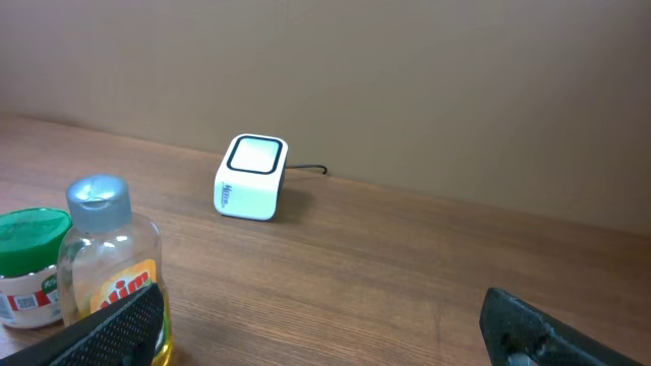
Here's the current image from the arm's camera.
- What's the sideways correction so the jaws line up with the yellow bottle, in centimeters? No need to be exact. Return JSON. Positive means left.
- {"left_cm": 13}
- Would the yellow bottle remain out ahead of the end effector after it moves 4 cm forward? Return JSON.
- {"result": true}
